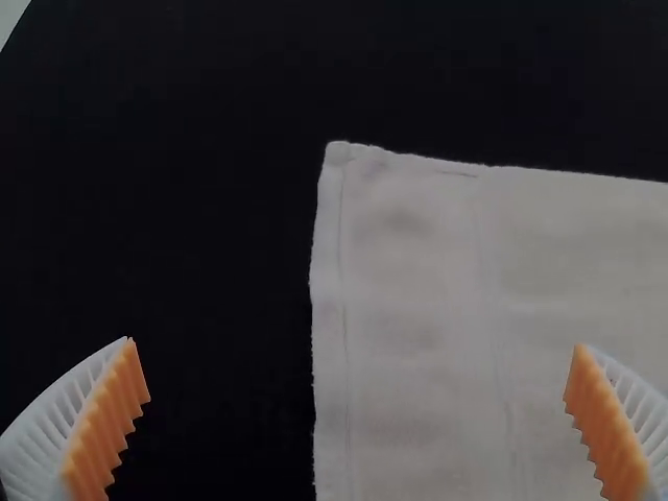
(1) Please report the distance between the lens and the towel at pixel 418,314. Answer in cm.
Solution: Around 26.4cm.
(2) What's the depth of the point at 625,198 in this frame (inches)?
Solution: Around 13.2in.
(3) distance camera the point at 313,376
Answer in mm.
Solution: Around 239mm.
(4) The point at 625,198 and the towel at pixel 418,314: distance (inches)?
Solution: Around 6.9in.
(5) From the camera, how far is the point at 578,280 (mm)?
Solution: Around 290mm.
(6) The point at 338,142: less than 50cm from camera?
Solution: Yes.
